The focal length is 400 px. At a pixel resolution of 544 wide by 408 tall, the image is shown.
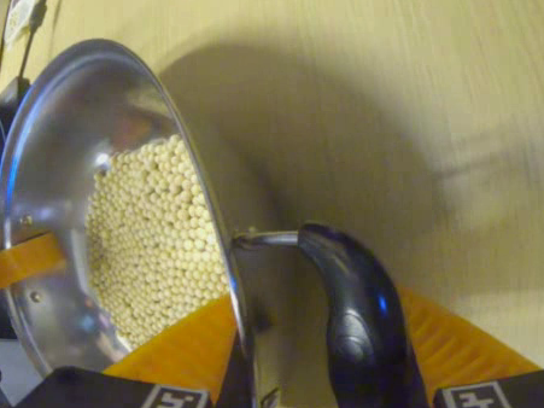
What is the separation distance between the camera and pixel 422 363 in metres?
0.093

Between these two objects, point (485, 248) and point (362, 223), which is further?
point (362, 223)

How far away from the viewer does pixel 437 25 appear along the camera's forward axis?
5.81 inches

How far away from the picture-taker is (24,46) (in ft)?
1.576

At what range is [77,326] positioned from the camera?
28.7cm

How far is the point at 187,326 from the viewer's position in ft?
0.403

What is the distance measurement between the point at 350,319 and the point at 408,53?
0.445 feet

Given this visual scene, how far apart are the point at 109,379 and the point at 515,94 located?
184 mm

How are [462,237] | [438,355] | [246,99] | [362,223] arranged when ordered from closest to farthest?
[438,355]
[462,237]
[362,223]
[246,99]

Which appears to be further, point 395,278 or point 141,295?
point 141,295

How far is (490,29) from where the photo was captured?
0.134 metres

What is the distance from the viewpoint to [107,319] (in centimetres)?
29.3

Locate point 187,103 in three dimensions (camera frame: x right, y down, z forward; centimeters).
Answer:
(-5.9, -7.5, 25.1)

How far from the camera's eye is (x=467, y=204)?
0.511 feet

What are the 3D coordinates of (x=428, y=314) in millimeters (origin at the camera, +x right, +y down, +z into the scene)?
(51, 44, 119)

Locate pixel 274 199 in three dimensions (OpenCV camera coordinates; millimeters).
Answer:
(1, -3, 218)

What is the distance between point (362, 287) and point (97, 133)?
0.753 feet

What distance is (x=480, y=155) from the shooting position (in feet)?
0.488

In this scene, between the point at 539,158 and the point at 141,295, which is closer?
the point at 539,158

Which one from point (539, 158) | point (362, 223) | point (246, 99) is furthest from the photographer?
point (246, 99)

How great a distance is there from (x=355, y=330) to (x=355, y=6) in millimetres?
169

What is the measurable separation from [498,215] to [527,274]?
35 mm
